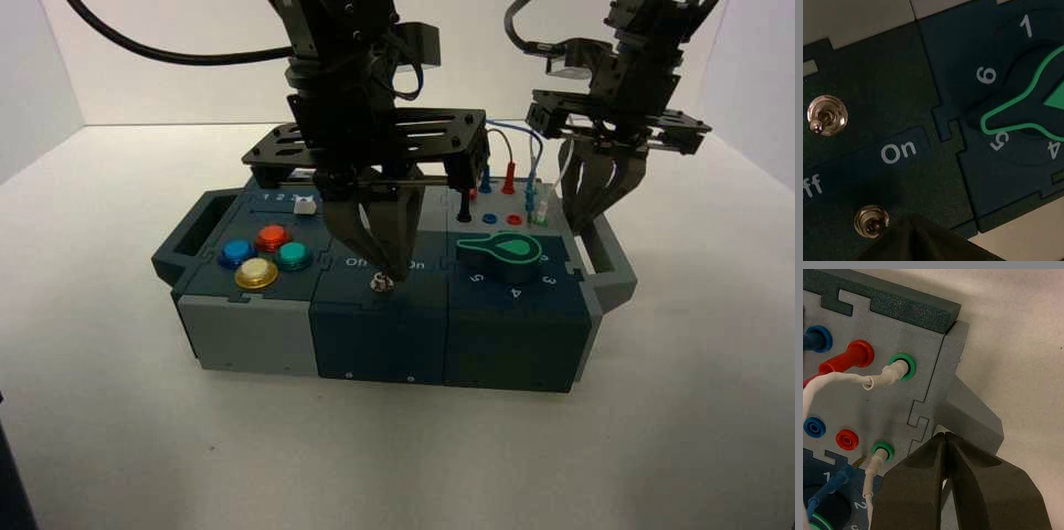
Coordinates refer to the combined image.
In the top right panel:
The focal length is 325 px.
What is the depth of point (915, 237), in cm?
12.2
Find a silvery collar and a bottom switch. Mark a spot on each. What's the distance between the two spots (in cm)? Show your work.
Silvery collar: at (826, 116), depth: about 13.9 cm
Bottom switch: at (871, 221), depth: about 15.5 cm
Difference across the image: about 5.1 cm
Depth difference = 15.5 - 13.9 = 1.6 cm
Straight-line distance = sqrt(difference across the image^2 + depth difference^2) = sqrt(5.1^2 + 1.6^2) = 5.3 cm
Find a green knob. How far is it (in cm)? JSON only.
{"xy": [1052, 102], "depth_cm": 13.8}
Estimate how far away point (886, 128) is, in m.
0.147
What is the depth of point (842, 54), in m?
0.134
